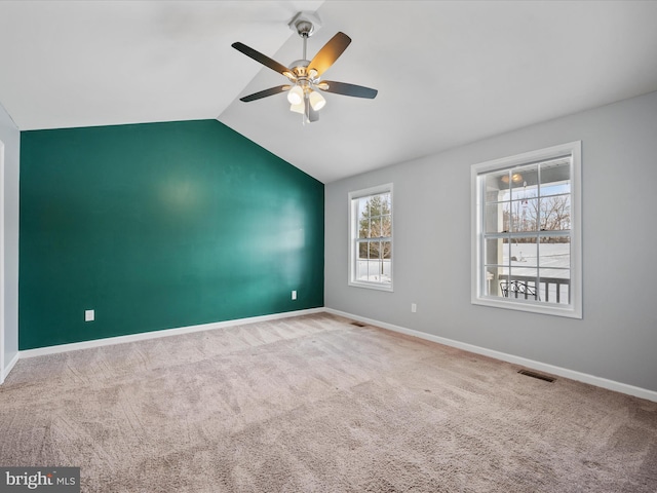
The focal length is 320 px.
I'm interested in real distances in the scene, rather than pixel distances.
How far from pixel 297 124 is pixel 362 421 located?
3.66 meters

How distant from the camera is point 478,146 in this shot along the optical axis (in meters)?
3.75

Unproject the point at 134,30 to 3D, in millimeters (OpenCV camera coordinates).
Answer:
(-1465, -1636, 2451)

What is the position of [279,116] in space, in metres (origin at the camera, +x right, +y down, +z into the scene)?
(-0.65, -1.72, 4.30)

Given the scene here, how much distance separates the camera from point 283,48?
308 centimetres

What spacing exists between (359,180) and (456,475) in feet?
14.2

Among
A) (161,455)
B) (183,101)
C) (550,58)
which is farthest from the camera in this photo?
(183,101)

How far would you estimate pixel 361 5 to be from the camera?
2479mm

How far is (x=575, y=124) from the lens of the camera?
301 cm

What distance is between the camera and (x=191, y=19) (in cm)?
249

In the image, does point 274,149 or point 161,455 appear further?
point 274,149

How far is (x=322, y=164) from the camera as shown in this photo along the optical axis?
5348 mm

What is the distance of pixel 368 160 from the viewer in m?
4.82

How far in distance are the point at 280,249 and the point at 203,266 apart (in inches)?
51.5

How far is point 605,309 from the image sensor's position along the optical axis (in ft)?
9.24

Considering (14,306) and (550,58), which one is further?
(14,306)

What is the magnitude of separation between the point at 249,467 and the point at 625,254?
328 cm

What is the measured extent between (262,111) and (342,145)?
3.82ft

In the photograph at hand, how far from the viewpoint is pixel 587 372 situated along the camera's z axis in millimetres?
2906

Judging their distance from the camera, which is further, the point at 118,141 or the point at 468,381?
the point at 118,141

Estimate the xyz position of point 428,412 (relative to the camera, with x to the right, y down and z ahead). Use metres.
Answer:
(0.74, 1.23, 2.40)

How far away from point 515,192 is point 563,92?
42.9 inches

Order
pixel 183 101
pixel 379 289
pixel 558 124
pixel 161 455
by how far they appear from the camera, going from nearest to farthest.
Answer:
pixel 161 455 → pixel 558 124 → pixel 183 101 → pixel 379 289
